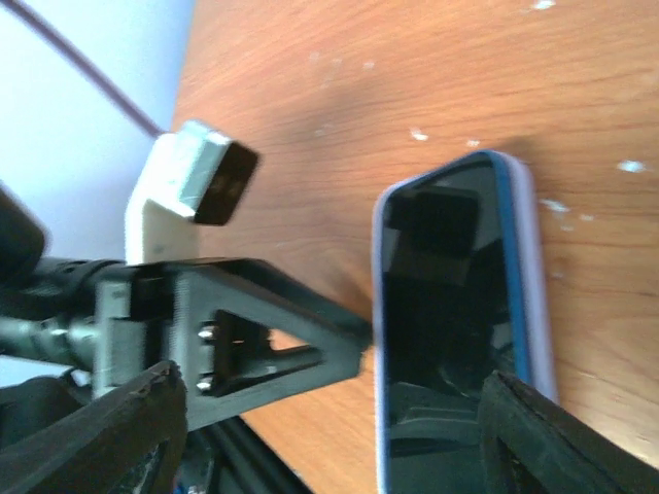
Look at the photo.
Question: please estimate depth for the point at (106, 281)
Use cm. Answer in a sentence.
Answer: The z-distance from the camera to the point at (106, 281) is 15.9 centimetres.

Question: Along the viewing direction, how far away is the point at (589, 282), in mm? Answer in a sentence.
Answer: The z-distance from the camera to the point at (589, 282) is 136 millimetres.

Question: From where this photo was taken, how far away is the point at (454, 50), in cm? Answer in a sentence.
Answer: The point at (454, 50) lies at roughly 19.5 centimetres from the camera.

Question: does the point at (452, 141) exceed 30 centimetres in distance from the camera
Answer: No.

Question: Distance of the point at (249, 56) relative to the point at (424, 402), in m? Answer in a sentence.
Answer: In the real scene, the point at (424, 402) and the point at (249, 56) are separated by 0.352 metres, point to point.

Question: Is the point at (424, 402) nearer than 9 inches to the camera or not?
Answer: Yes.

